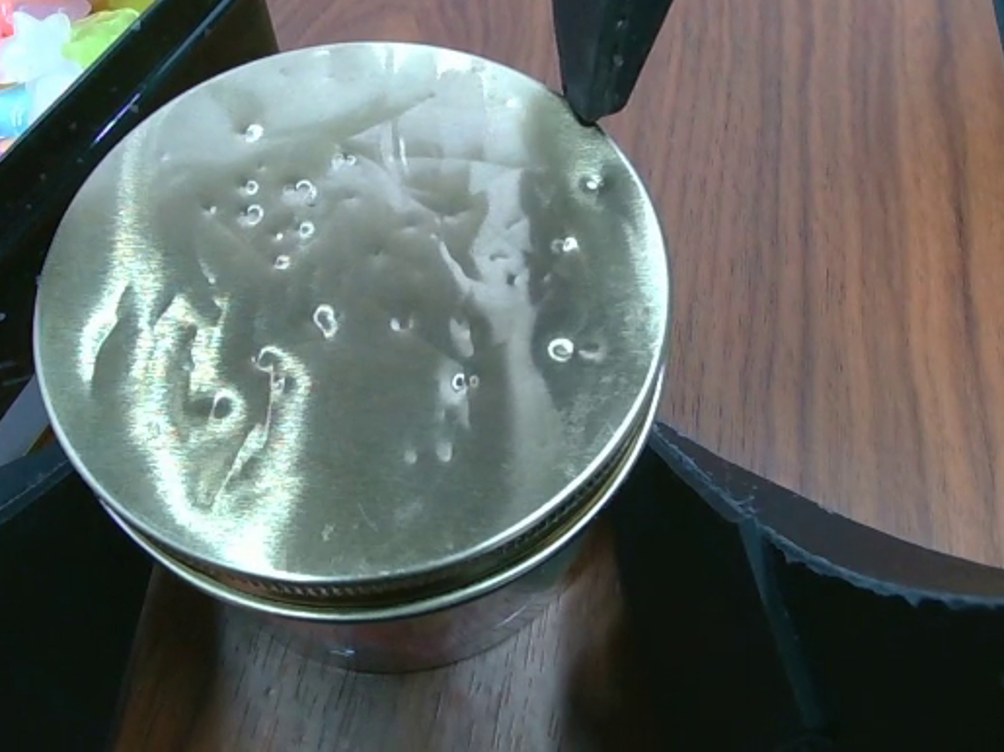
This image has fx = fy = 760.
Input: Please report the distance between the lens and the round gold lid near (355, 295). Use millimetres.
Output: 95 mm
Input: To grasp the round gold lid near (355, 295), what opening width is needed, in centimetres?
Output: 7.8 cm
